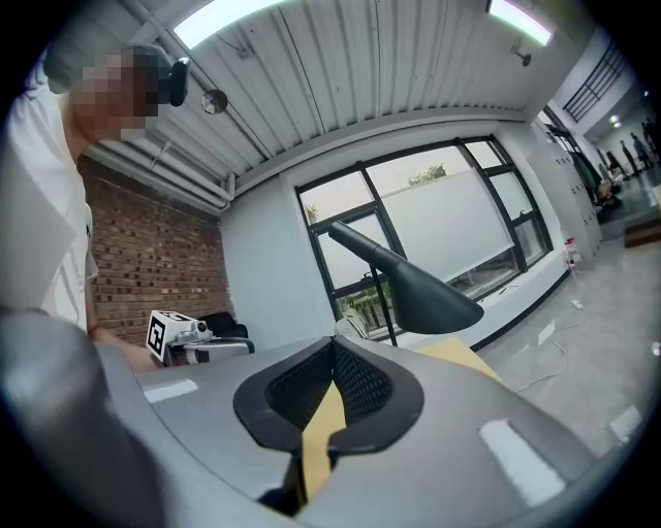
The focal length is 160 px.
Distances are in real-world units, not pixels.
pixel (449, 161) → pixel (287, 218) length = 2.44 m
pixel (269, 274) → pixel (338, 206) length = 1.19 m
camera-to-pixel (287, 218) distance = 1.73 m
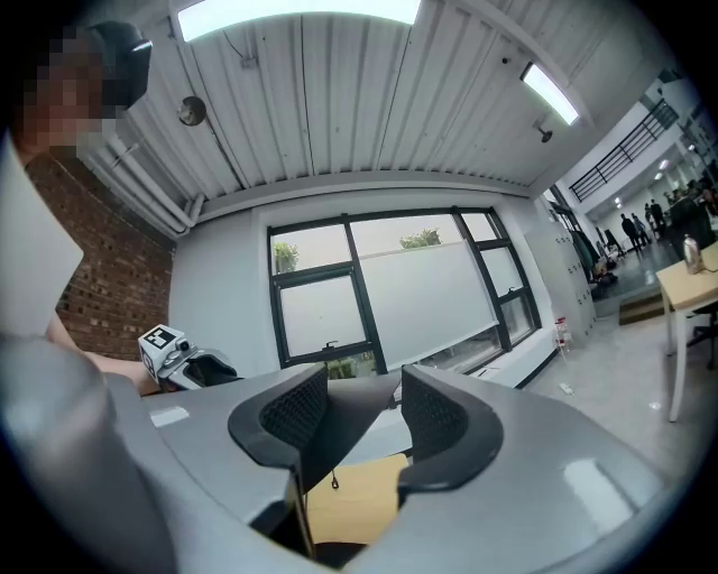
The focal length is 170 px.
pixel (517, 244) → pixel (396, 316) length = 2.40 m
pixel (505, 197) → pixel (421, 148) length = 1.96 m
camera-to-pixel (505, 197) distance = 2.26 m
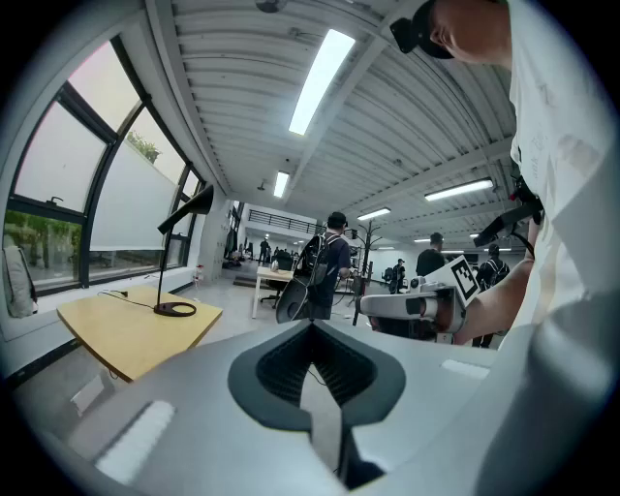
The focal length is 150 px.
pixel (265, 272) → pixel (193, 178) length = 2.79 m
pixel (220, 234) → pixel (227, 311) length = 2.01 m
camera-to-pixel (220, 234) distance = 3.36 m
